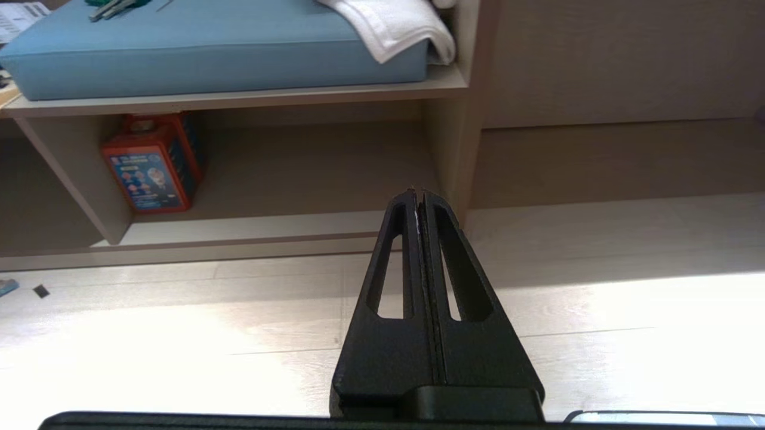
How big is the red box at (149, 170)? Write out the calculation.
True size ≈ 19.6 cm
Endpoints: (136, 133), (165, 211)
Size in the image = √((165 − 136)² + (211 − 133)²) = 83 px
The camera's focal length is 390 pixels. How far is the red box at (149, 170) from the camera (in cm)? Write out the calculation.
Distance = focal length × true size / size in the image = 390 × 19.6 / 83 = 92.1 cm
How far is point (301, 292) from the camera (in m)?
0.890
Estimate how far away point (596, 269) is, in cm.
92.3
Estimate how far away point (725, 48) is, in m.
1.194
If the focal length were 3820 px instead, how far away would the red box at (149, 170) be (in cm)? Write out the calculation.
Distance = focal length × true size / size in the image = 3820 × 19.6 / 83 = 902.1 cm
